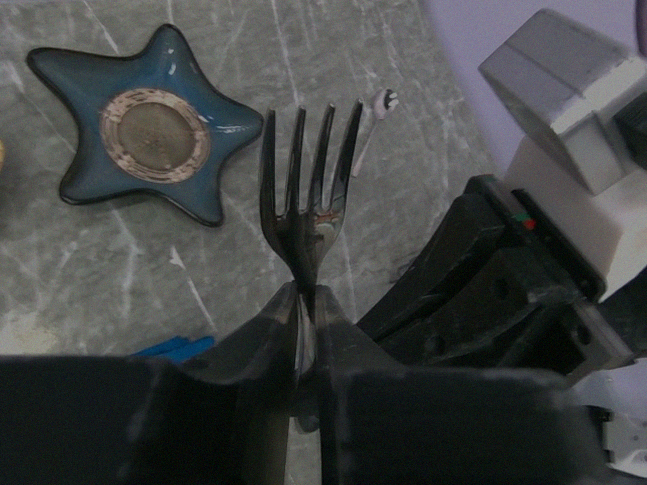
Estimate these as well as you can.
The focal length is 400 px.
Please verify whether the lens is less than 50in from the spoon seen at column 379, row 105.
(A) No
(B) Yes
B
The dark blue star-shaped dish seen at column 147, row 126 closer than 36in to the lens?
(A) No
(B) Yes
B
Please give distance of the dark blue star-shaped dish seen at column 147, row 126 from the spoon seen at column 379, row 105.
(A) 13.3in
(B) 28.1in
A
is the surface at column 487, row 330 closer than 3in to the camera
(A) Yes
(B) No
B
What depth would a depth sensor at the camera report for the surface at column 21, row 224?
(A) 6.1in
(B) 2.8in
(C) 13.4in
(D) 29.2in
C
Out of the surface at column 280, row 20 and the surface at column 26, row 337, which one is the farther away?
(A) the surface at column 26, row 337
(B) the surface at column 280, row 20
B
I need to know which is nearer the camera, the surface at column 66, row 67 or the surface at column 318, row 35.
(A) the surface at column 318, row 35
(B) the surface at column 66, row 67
B
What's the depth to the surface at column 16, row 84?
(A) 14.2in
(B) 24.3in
A
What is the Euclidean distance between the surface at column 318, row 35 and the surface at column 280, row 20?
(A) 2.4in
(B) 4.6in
A
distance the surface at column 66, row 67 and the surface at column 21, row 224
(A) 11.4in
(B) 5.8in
B
